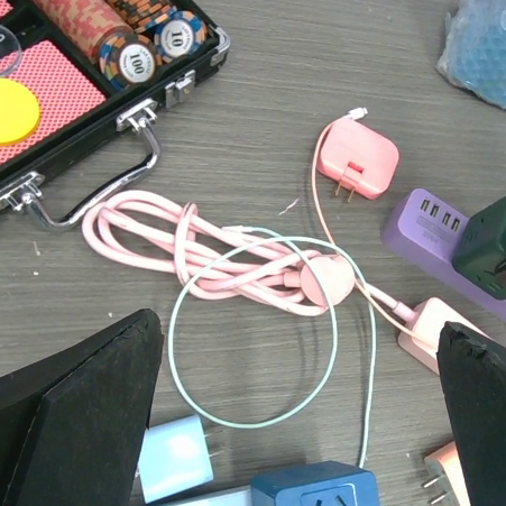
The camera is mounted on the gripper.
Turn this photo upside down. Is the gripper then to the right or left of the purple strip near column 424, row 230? right
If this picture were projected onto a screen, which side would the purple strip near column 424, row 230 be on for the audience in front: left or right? right
